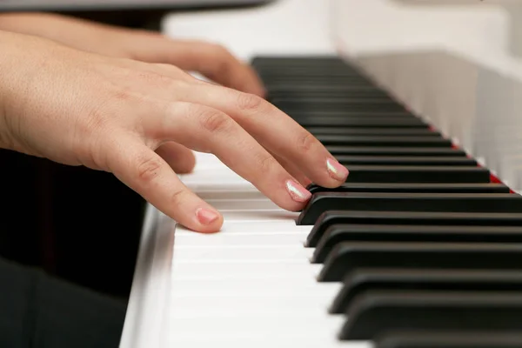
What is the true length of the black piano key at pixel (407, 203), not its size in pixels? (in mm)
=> 85 millimeters.
